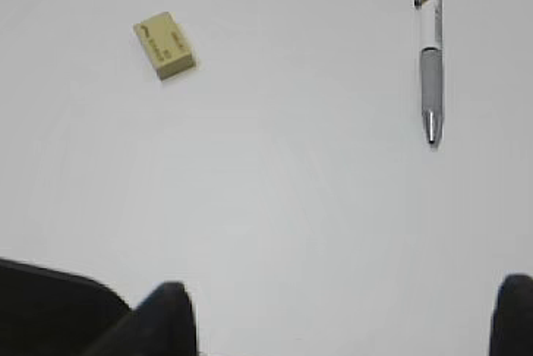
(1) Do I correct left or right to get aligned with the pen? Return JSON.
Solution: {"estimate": "right"}
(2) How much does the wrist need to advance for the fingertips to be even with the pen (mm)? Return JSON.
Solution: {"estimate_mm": 288}
